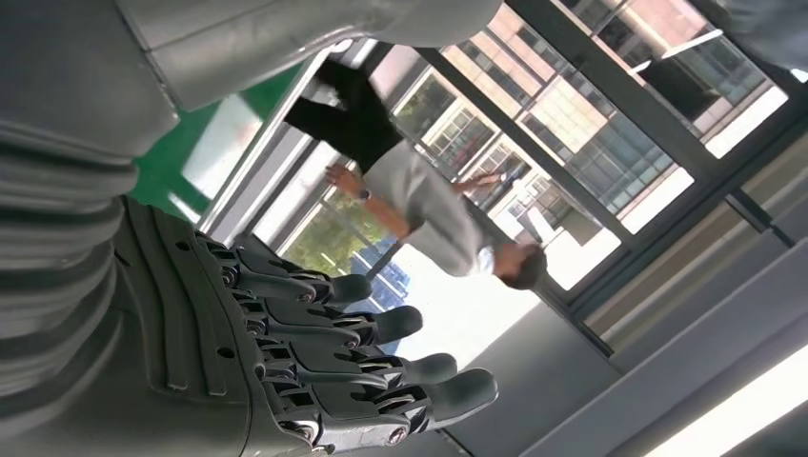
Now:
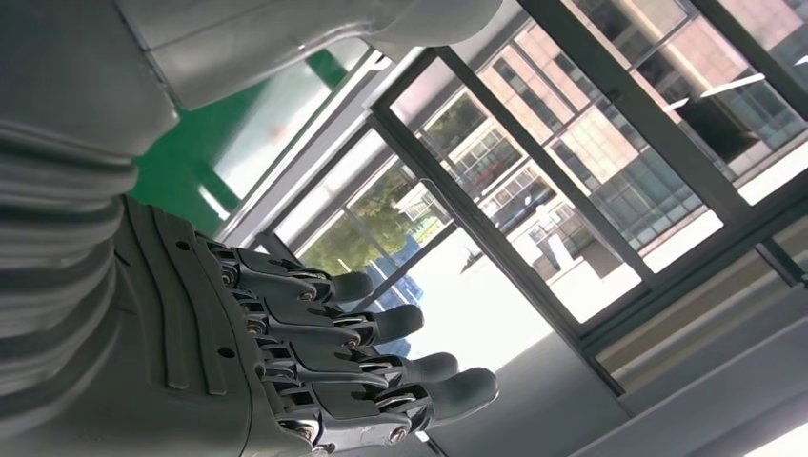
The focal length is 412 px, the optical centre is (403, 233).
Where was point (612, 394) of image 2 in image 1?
[602, 355]
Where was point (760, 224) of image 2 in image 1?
[728, 176]
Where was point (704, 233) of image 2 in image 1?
[676, 191]
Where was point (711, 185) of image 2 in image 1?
[679, 143]
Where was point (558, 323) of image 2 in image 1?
[545, 292]
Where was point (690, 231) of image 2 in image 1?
[662, 191]
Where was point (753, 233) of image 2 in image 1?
[722, 186]
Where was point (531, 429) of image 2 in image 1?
[528, 399]
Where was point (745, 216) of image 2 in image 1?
[714, 170]
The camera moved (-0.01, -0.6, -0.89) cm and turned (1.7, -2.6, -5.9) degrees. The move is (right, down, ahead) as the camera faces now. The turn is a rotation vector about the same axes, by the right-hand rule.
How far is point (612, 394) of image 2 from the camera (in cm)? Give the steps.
Same point in image 1: (602, 355)
Lens distortion: small
With the camera's turn undone = (602, 355) rotated by (-1.7, 2.6, 5.9) degrees = (613, 393)
Disparity in x = 613 - 612 = 1 px, too small to triangulate
Estimated depth ≈ 261.0 cm
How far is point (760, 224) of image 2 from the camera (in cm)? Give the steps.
Same point in image 1: (728, 176)
Lens distortion: small
With the camera's turn undone = (728, 176) rotated by (-1.7, 2.6, 5.9) degrees = (762, 222)
Disparity in x = 762 - 760 = 2 px, too small to triangulate
Estimated depth ≈ 237.9 cm
